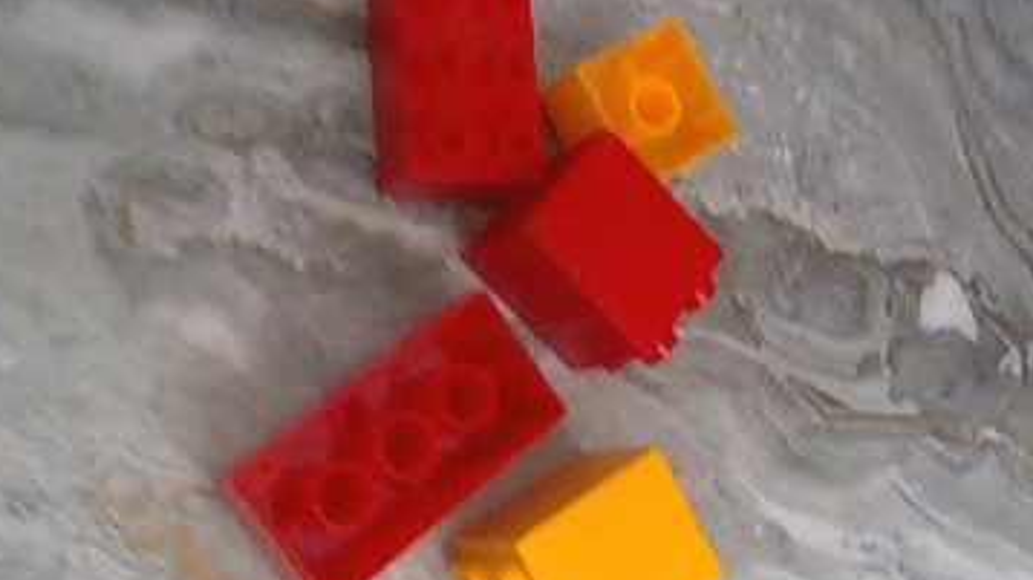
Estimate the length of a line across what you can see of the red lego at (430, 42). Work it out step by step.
Physical size ≈ 3.6 cm
Edges: (369, 46), (533, 36)
Apparent size = √((533 - 369)² + (46 - 36)²) = 164 px
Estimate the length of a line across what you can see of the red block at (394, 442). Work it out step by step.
Physical size ≈ 3.2 cm
Edges: (348, 383), (448, 511)
Apparent size = √((448 - 348)² + (511 - 383)²) = 162 px
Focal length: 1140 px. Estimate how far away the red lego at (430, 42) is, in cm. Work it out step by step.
Depth = focal length × physical size / apparent size = 1140 × 3.6 / 164 = 25.0 cm
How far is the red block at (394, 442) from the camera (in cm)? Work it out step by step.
Depth = focal length × physical size / apparent size = 1140 × 3.2 / 162 = 22.5 cm
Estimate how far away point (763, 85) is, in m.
0.296
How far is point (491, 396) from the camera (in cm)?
22.8
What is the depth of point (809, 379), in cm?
28.9
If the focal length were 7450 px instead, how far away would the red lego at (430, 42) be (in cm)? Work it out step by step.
Depth = focal length × physical size / apparent size = 7450 × 3.6 / 164 = 163.5 cm
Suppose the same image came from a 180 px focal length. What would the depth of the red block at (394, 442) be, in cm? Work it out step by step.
Depth = focal length × physical size / apparent size = 180 × 3.2 / 162 = 3.6 cm
